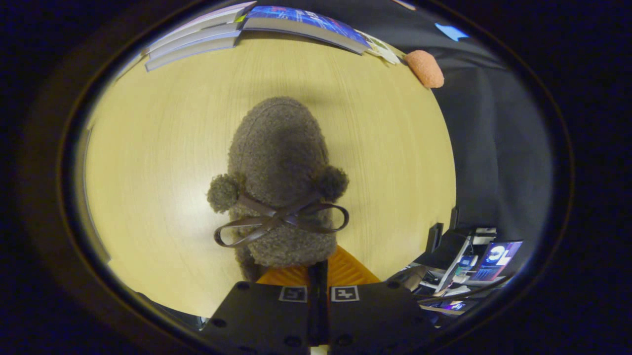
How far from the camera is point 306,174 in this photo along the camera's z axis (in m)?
0.102

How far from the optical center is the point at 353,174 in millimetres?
196

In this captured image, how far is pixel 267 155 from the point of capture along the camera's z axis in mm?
99

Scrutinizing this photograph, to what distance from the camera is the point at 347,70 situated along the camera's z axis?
0.199m

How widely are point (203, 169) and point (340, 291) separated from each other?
0.522 feet

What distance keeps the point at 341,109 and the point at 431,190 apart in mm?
257

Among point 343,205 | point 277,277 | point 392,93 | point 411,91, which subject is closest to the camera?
point 277,277

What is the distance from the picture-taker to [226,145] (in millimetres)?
136

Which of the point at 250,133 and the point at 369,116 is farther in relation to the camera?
the point at 369,116

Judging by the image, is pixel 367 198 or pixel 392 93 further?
pixel 392 93

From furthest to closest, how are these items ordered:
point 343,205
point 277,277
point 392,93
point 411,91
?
point 411,91, point 392,93, point 343,205, point 277,277

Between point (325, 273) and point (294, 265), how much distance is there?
0.022 metres

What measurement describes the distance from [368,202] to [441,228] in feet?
0.834

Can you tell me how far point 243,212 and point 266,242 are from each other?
2.7 centimetres

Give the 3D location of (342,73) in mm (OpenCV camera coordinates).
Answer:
(34, -197, 194)

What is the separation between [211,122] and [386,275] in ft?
1.208

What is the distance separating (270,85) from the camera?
0.152 m

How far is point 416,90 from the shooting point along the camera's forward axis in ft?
0.949

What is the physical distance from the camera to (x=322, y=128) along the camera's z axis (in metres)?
0.180

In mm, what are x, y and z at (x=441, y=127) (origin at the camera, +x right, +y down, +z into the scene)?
(335, -177, 330)

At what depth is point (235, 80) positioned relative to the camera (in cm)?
13.4

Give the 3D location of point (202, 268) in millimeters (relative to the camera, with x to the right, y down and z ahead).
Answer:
(-130, 108, 118)

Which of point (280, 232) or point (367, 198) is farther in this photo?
point (367, 198)
